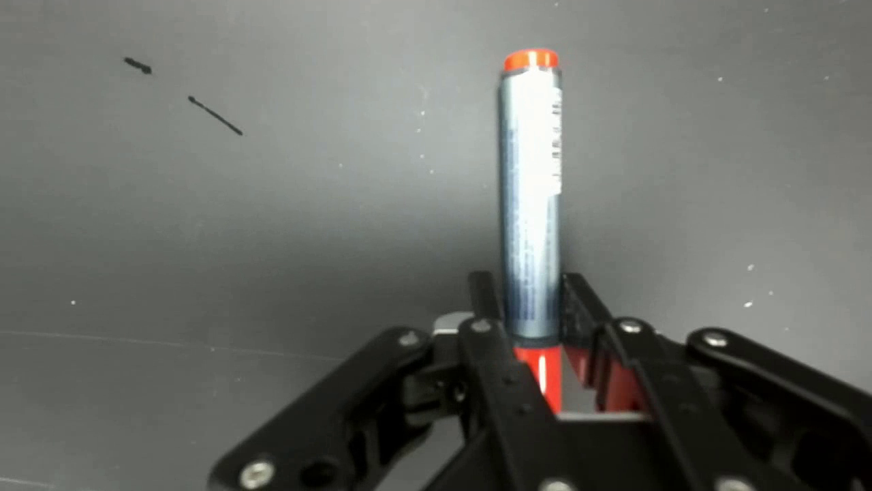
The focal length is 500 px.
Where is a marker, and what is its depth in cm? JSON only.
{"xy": [531, 93], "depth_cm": 16.1}
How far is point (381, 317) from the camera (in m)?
0.184
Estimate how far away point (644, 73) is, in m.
0.175
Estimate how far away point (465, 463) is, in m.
0.086
